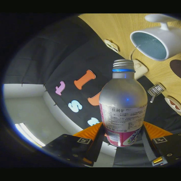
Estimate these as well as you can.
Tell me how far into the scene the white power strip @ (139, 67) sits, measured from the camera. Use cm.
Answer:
It's about 39.4 cm away.
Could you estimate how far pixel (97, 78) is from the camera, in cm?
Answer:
Its depth is about 92.2 cm.
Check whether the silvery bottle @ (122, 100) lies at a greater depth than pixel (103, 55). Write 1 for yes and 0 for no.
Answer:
0
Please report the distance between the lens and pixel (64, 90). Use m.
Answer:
1.145 m from the camera.
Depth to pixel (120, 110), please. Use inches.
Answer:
Maybe 3.2 in.
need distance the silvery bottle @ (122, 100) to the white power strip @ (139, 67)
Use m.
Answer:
It's about 0.429 m.
